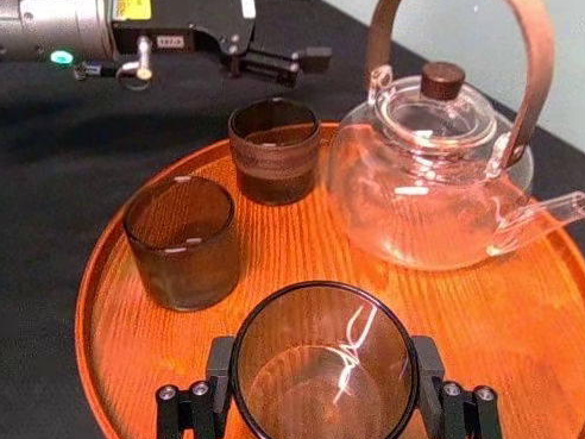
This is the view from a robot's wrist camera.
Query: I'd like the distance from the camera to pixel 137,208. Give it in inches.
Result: About 11.7 inches.
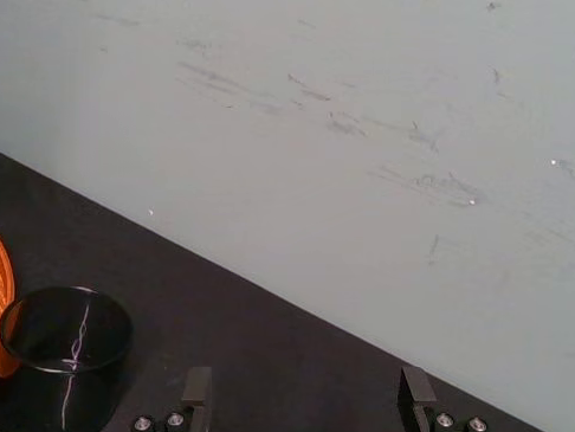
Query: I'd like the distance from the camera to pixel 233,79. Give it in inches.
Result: About 15.5 inches.
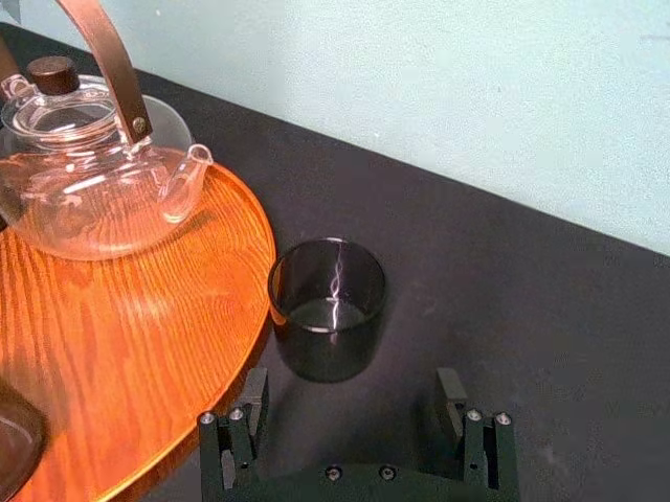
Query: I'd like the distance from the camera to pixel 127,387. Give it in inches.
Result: About 9.4 inches.
